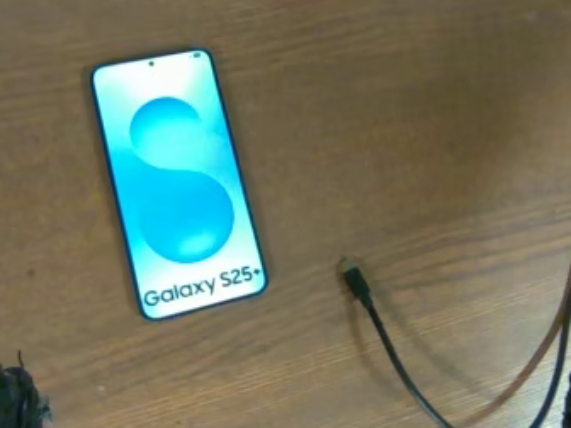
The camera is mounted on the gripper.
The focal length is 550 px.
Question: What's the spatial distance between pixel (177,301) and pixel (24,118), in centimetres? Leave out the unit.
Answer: 15

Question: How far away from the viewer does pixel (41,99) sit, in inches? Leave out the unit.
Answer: 13

